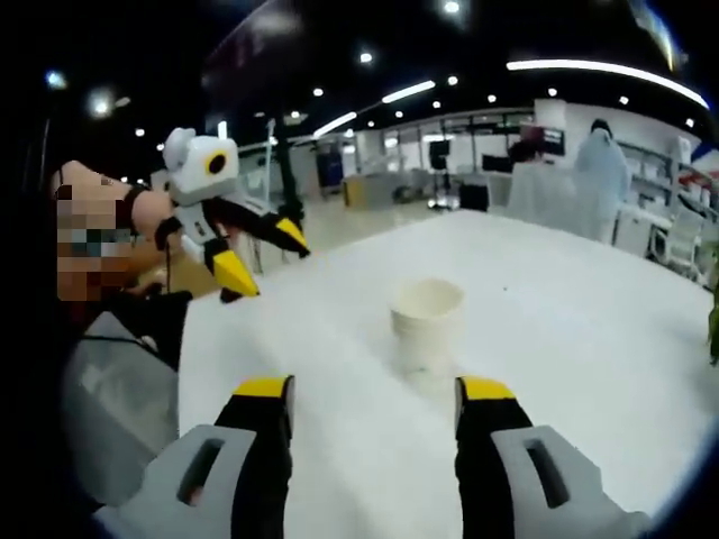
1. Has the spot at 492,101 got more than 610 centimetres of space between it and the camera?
no
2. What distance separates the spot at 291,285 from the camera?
53.5 centimetres
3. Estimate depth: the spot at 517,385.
22.3 centimetres
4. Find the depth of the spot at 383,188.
508.9 centimetres
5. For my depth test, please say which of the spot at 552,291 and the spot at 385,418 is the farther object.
the spot at 552,291
